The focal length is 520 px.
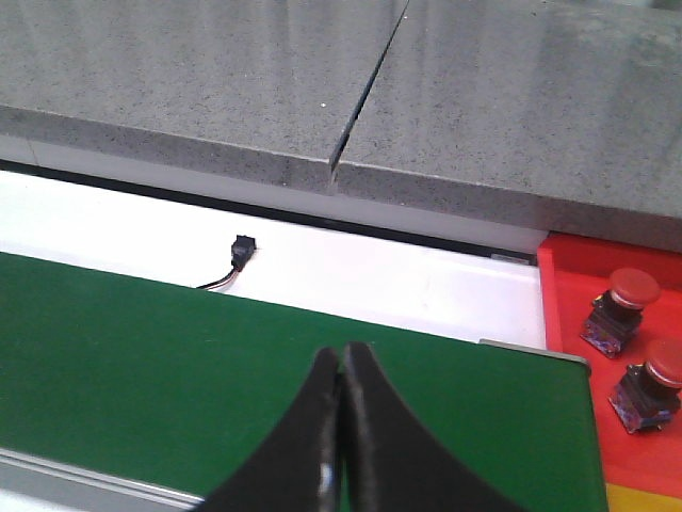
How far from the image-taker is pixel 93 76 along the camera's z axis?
61.5cm

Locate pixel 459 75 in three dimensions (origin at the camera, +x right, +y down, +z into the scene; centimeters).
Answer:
(15.4, -21.3, 66.5)

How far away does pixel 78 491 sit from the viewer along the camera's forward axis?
0.323 metres

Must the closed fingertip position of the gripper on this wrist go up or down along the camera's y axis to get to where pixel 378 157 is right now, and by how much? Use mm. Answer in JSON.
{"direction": "up", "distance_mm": 117}

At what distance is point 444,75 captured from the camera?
663mm

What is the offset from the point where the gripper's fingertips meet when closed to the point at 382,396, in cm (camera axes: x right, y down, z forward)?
(0.5, -0.6, -2.8)

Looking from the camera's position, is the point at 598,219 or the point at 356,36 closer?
the point at 598,219

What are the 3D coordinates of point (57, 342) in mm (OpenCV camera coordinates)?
(-196, 69, 369)

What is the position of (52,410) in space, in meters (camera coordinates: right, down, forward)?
(-0.178, 0.104, 0.331)

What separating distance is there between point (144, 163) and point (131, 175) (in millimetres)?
32

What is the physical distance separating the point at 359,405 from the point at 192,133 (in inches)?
19.37

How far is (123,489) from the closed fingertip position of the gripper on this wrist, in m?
0.254

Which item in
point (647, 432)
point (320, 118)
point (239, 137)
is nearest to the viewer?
point (647, 432)

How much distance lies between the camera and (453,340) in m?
0.383

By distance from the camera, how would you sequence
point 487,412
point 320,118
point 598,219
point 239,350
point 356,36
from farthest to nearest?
1. point 356,36
2. point 320,118
3. point 598,219
4. point 239,350
5. point 487,412

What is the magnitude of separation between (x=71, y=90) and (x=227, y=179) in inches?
8.02

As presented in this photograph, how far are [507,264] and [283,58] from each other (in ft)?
1.247

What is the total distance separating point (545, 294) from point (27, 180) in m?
0.584

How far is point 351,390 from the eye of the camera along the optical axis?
0.299 ft

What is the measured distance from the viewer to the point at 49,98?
1.879ft

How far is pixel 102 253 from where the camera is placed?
1.764ft

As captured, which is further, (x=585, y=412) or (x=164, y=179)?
(x=164, y=179)

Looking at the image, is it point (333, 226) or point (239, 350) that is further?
point (333, 226)

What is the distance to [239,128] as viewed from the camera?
54.5cm

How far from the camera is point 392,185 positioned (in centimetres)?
51.2

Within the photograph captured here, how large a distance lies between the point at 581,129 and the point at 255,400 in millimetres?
455

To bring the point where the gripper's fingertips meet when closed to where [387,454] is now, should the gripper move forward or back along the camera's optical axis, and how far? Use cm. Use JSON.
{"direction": "back", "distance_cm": 4.5}
